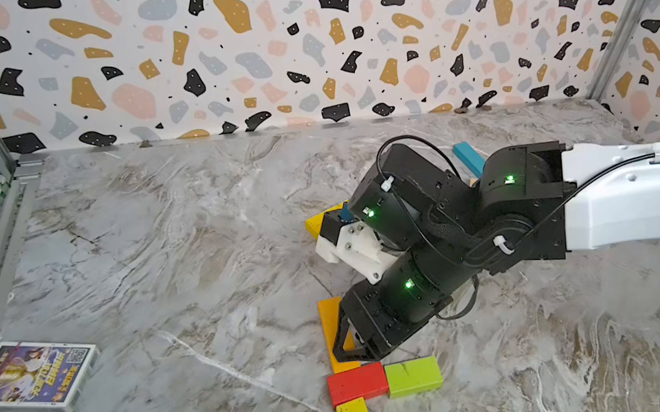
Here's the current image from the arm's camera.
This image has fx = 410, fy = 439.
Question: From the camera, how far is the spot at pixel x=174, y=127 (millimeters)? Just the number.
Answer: 759

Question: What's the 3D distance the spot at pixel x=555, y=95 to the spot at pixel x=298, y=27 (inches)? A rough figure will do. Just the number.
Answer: 26

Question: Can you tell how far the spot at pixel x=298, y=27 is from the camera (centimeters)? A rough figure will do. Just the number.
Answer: 70

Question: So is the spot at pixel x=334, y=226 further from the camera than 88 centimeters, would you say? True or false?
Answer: false

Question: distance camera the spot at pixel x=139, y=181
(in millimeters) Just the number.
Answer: 677

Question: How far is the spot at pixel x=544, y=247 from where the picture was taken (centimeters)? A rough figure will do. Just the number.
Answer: 27

